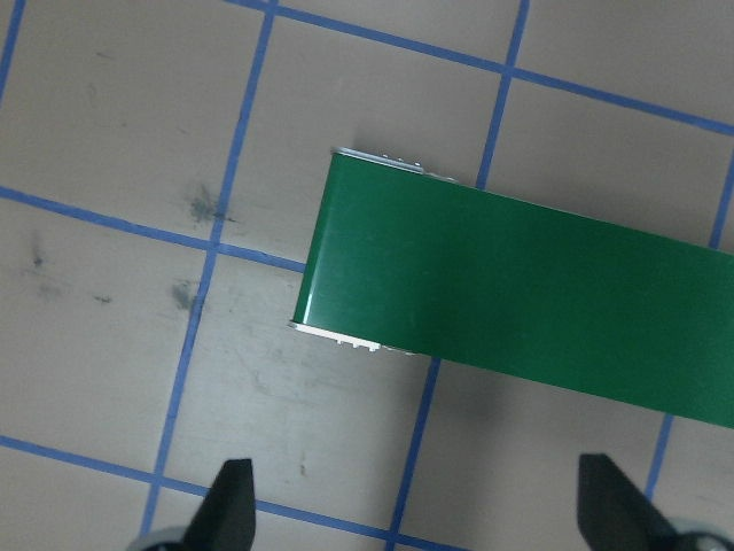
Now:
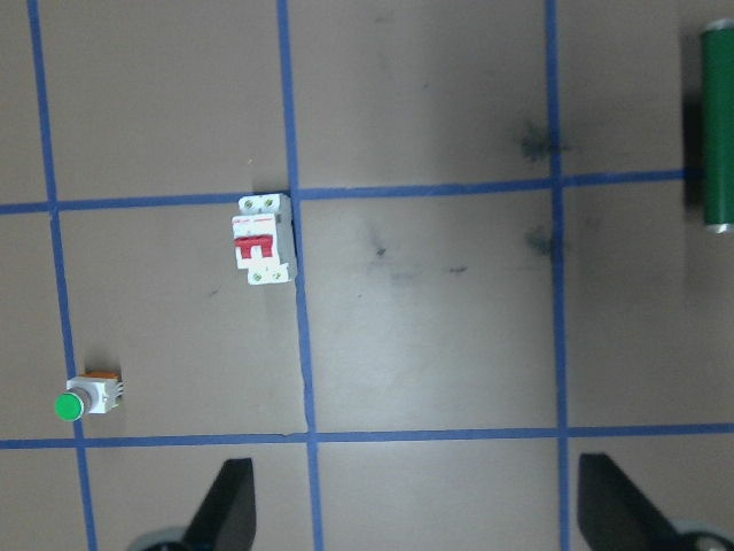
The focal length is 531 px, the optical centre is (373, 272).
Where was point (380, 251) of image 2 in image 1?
[37, 261]
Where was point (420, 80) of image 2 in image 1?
[119, 119]
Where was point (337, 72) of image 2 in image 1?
[48, 89]
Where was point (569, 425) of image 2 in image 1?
[164, 474]
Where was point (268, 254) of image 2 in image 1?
out of view
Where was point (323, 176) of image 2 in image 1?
[7, 176]
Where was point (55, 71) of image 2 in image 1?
out of view
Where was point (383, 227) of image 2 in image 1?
[47, 240]
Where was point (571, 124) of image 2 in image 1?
[240, 200]
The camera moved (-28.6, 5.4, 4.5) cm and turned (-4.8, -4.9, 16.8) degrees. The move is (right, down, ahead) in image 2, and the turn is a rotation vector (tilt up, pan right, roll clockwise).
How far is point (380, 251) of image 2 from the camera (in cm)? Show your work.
In image 1: (37, 261)
Lens distortion: small
With the camera's turn undone = (37, 261) rotated by (4.8, 4.9, -16.8) degrees = (102, 305)
Shift in x = 102 - 380 = -278 px
Pixels from centre = 102 - 373 = -271 px
Depth = (focal length * move right - pixels from centre * move ahead) / shift = (531 * (-28.6) - (-271) * 4.5) / (-278) = (-15186.6 - (-1219.5)) / (-278) = -13967.1 / (-278) = 50.2 cm
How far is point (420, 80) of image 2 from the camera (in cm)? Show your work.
In image 1: (119, 119)
Lens distortion: small
With the camera's turn undone = (119, 119) rotated by (4.8, 4.9, -16.8) degrees = (129, 150)
Shift in x = 129 - 420 = -291 px
Pixels from centre = 129 - 373 = -244 px
Depth = (focal length * move right - pixels from centre * move ahead) / shift = (531 * (-28.6) - (-244) * 4.5) / (-291) = (-15186.6 - (-1098)) / (-291) = -14088.6 / (-291) = 48.4 cm
